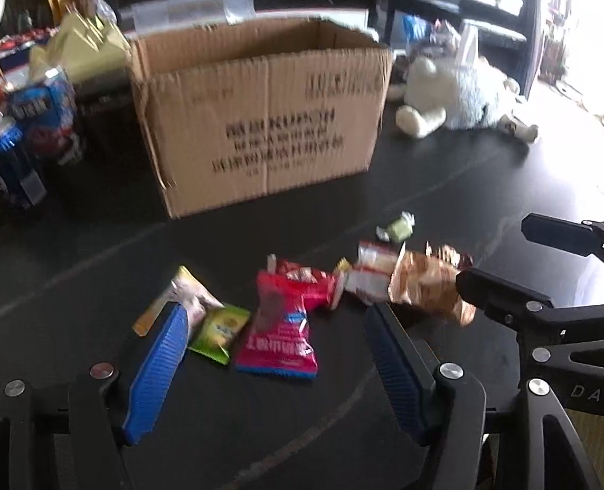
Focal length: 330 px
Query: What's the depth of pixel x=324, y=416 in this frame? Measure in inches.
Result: about 8.0 in
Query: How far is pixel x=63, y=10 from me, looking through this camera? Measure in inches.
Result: about 34.6 in
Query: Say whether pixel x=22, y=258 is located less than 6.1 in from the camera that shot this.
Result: nope
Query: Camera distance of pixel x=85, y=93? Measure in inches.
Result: about 13.0 in
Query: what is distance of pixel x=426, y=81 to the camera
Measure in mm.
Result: about 434 mm
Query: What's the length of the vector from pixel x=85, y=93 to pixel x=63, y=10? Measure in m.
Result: about 1.290 m
